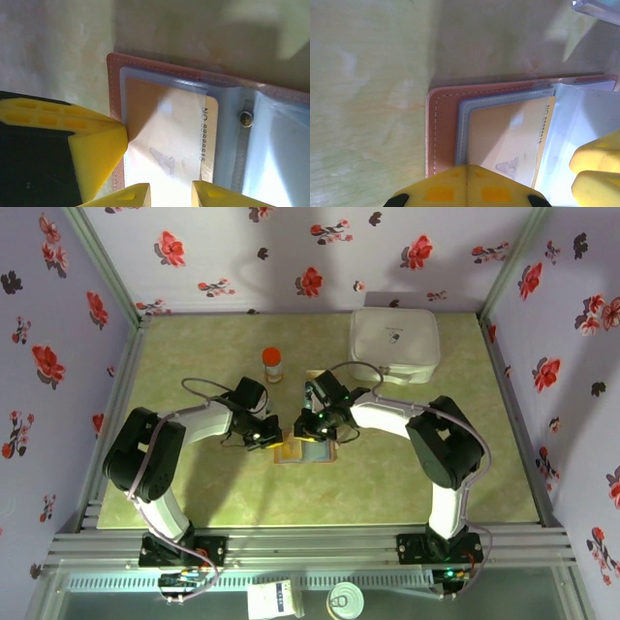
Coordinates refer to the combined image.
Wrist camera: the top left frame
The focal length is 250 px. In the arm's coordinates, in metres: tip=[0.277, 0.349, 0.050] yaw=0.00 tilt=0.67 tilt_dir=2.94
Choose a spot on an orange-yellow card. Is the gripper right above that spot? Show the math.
Orange-yellow card: pixel (171, 123)
Spot straight below the gripper: (204, 163)
Error right in the picture ~ -0.018 m
Error up in the picture ~ 0.015 m
Picture right, in the arm's axes = (cos(yaw), sin(yaw)) = (cos(0.00), sin(0.00)) = (1.000, 0.000)
Picture up, in the arm's axes = (-sin(yaw), cos(yaw)) = (0.000, 1.000)
Move = error right * picture right + error up * picture up = -0.018 * (1.000, 0.000) + 0.015 * (0.000, 1.000) = (-0.018, 0.015) m
New position = tip + move = (0.277, 0.349) + (-0.018, 0.015) = (0.259, 0.364) m
Length of the move = sqrt((-0.018)**2 + 0.015**2) = 0.023 m
Lined up (within 0.02 m)? 0.023 >= 0.02, so no
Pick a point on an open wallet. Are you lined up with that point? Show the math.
Open wallet: pixel (115, 94)
Spot straight below the gripper: (204, 163)
Error right in the picture ~ -0.062 m
Error up in the picture ~ 0.020 m
Picture right, in the arm's axes = (cos(yaw), sin(yaw)) = (cos(0.00), sin(0.00)) = (1.000, 0.000)
Picture up, in the arm's axes = (-sin(yaw), cos(yaw)) = (0.000, 1.000)
Move = error right * picture right + error up * picture up = -0.062 * (1.000, 0.000) + 0.020 * (0.000, 1.000) = (-0.062, 0.020) m
New position = tip + move = (0.277, 0.349) + (-0.062, 0.020) = (0.215, 0.369) m
Length of the move = sqrt((-0.062)**2 + 0.020**2) = 0.065 m
Lined up (within 0.02 m)? 0.065 >= 0.02, so no
